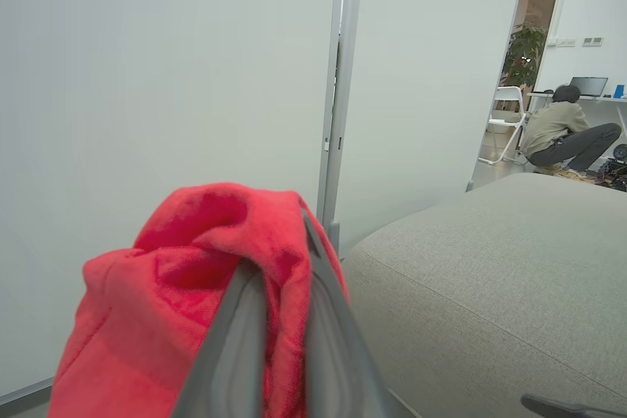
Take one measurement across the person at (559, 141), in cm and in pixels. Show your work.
Real span ~ 53.1 cm
Edge pixels: (536, 166), (585, 115)
Span in the image = sqrt((585 - 536)**2 + (166 - 115)**2) = 71 px
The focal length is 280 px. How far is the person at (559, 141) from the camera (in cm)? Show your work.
Distance from the camera = focal length * real span / span in the image = 280 * 53.1 / 71 = 209.4 cm
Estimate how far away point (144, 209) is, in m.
0.545
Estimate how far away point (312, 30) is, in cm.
63.7
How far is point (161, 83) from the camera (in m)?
0.488
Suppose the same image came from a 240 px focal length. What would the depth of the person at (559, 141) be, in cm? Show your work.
Distance from the camera = focal length * real span / span in the image = 240 * 53.1 / 71 = 179.5 cm
